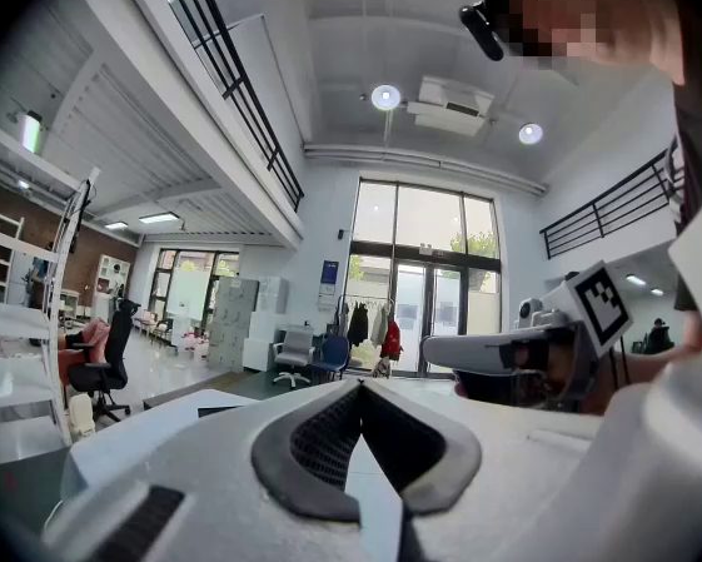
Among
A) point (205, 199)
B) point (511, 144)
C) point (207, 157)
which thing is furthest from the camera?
point (511, 144)

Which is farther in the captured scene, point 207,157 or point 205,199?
point 205,199

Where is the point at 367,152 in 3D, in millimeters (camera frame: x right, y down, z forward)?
(354, -3004, 3911)

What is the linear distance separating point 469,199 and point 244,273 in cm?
578.2

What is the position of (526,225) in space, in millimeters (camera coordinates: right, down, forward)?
(4436, -1455, 3640)

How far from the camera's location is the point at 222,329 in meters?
3.218

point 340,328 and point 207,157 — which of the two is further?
point 340,328

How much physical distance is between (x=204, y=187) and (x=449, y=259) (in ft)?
15.052

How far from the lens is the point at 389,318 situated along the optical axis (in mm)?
3416

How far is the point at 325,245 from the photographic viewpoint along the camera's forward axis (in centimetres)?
382.9

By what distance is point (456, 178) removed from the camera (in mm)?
4033

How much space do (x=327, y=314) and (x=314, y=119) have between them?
4463 mm

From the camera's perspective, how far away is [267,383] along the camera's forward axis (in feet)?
8.082

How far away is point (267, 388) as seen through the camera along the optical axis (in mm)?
2313

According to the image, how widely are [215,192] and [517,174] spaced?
6458 mm

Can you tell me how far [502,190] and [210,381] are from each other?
7.518 meters

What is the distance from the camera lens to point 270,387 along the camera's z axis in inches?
92.52

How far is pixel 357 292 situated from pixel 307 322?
116.6 cm

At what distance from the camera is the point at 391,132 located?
387.1 centimetres

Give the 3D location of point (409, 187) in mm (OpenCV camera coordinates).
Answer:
(1463, -2384, 4371)

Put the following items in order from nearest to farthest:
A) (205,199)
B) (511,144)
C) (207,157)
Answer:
(207,157), (205,199), (511,144)

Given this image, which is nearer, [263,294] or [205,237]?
[263,294]

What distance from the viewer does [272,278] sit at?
3.407 meters
